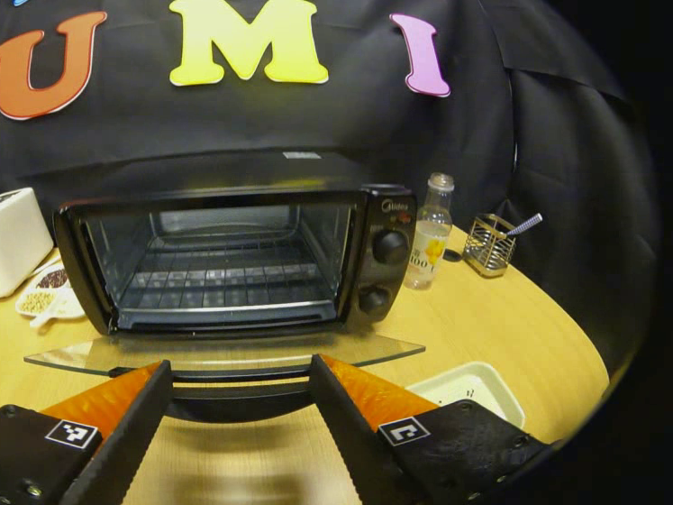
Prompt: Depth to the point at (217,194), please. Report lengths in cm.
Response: 19.2 cm

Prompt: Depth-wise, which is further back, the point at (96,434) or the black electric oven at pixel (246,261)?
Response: the black electric oven at pixel (246,261)

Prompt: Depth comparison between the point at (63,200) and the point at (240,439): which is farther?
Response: the point at (63,200)

